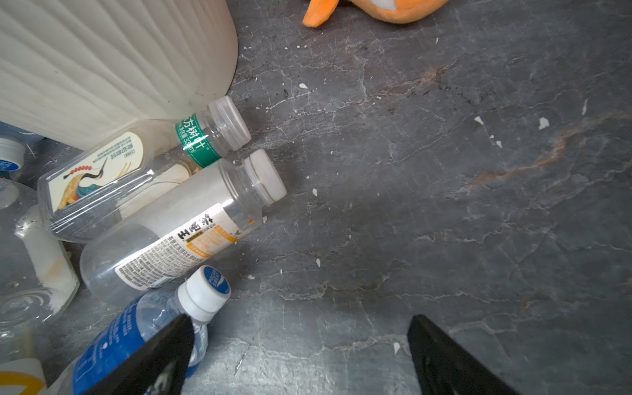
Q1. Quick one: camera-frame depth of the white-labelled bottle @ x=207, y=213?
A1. ~14.8 centimeters

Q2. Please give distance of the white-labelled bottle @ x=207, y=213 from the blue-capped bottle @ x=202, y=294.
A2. ~5.0 centimeters

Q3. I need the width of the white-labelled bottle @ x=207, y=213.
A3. ~5.3 centimeters

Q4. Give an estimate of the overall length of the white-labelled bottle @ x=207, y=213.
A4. ~14.8 centimeters

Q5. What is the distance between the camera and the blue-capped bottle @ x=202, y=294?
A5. ~14.7 centimeters

